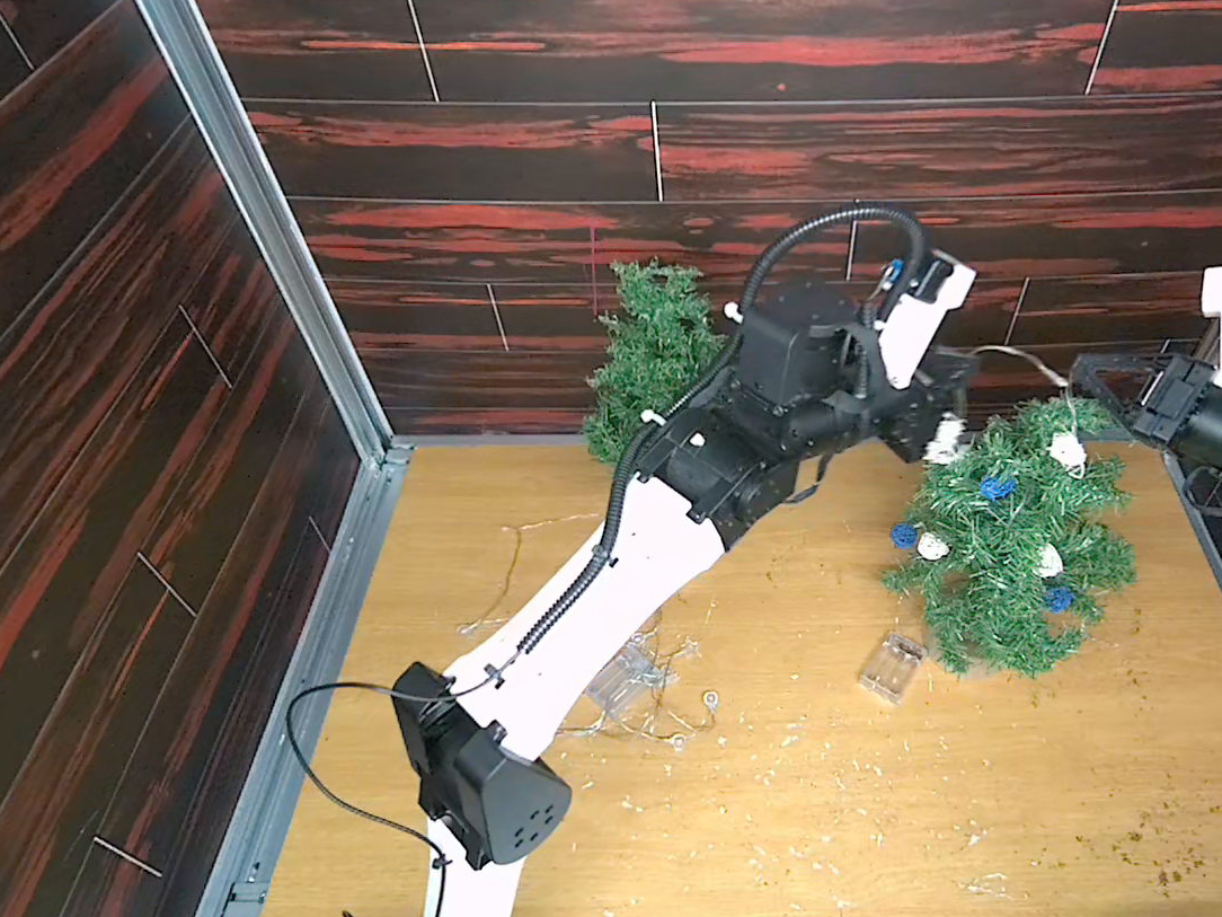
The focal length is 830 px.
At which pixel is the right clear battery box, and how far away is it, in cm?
(894, 660), 98.4 cm
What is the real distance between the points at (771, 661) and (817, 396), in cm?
51.9
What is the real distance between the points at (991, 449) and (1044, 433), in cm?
4.8
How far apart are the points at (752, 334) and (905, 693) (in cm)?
58.1
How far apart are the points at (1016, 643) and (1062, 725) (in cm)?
17.5
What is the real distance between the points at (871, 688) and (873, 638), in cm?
7.0
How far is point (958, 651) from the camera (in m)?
0.849
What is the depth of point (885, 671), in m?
0.971
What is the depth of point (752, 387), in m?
0.530
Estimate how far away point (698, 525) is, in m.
0.503
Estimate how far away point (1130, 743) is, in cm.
93.1
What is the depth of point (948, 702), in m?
0.963
